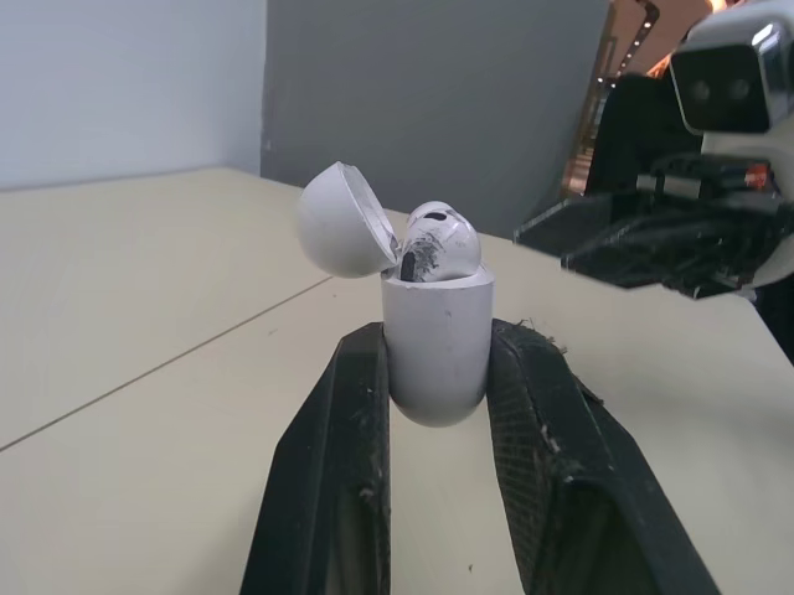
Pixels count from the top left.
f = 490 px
Am I right that the lid at <345, 234> is wider than 4 centimetres?
[A] Yes
[B] No
Answer: [B]
